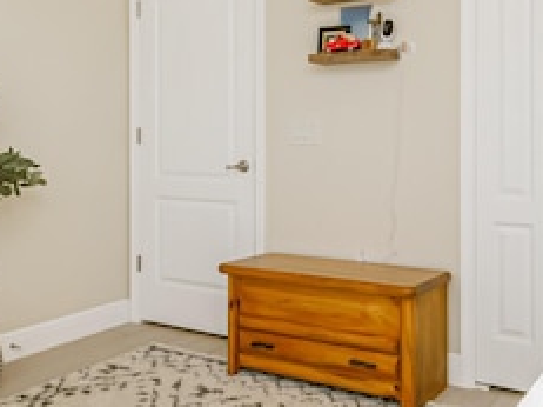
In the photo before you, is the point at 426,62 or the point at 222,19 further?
the point at 222,19

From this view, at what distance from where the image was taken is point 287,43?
11.7 ft

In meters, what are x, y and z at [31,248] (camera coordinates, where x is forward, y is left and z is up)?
(3.71, 1.19, -0.21)

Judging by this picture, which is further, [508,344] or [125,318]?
[125,318]

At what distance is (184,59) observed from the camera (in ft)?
12.9

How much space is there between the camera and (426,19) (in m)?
3.17

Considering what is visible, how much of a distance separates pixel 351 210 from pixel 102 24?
1.72 metres

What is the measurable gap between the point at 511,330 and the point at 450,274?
33 centimetres

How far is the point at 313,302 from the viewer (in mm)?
3119

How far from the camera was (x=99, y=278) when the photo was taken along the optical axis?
4068 mm

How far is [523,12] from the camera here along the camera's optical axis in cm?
294

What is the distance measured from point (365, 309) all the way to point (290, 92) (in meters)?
1.17

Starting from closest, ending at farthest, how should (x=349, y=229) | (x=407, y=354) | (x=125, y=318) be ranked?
(x=407, y=354) < (x=349, y=229) < (x=125, y=318)

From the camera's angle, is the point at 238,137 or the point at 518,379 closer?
the point at 518,379

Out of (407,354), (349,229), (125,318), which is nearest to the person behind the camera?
(407,354)

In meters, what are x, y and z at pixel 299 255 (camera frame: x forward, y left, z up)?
(3.59, -0.14, -0.24)

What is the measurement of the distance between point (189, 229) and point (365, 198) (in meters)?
1.07

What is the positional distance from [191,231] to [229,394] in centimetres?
111

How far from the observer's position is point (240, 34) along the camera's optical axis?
3726 mm

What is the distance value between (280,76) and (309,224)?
74cm

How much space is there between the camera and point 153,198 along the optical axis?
4135 mm

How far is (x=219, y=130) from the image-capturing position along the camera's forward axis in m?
3.85

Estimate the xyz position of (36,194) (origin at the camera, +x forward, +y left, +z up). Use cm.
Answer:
(374, 118, 6)
